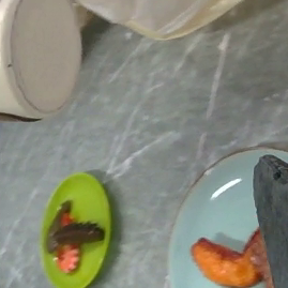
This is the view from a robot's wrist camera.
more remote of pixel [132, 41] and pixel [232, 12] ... Pixel [132, 41].
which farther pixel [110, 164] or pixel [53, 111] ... Pixel [110, 164].
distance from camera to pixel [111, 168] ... 609 mm.
